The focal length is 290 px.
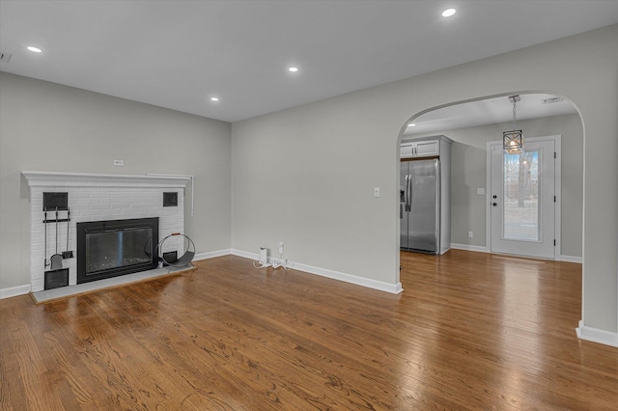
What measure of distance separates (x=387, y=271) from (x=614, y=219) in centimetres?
207

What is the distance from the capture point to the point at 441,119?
5.32m

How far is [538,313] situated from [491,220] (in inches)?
128

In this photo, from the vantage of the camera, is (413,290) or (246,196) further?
(246,196)

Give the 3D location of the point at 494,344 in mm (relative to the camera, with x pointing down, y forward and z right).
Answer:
(1115, 2334, 1486)

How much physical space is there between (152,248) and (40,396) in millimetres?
2958

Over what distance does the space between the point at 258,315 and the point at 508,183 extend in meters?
5.34

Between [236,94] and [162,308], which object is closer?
[162,308]

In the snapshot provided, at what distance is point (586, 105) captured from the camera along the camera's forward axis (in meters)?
2.41

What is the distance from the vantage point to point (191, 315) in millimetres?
2895

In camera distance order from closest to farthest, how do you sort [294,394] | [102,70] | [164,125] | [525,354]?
1. [294,394]
2. [525,354]
3. [102,70]
4. [164,125]

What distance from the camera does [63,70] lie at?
3273mm

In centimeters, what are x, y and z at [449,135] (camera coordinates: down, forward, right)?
(-152, 634, 305)

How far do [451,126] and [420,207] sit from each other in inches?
71.1

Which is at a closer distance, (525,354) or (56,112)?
(525,354)

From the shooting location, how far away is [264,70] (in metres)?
3.26

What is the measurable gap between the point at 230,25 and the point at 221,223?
379 cm

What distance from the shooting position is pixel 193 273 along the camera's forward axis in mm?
4406

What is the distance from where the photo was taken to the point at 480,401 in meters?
1.69

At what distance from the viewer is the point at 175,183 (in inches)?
187

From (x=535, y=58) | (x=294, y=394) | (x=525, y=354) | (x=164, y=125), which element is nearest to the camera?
(x=294, y=394)

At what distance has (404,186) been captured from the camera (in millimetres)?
6078

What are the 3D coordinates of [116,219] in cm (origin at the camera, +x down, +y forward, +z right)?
(20, 417, -275)
